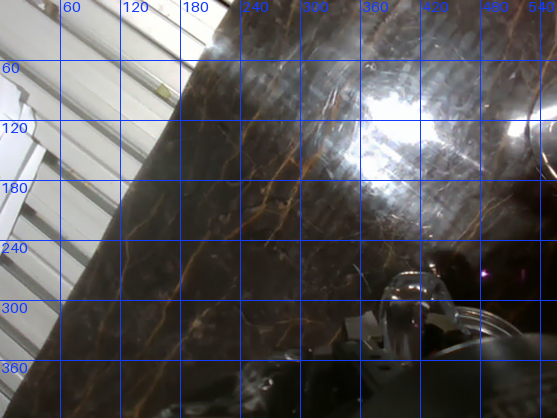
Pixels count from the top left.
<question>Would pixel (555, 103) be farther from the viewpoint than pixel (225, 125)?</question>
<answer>nope</answer>
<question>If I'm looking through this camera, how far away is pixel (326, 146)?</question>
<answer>~31.9 cm</answer>
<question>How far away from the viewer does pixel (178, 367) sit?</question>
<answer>~37.0 cm</answer>
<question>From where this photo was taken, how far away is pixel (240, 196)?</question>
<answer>~34.1 cm</answer>
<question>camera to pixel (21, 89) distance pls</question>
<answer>~39.0 cm</answer>
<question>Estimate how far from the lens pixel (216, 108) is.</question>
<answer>~34.0 cm</answer>
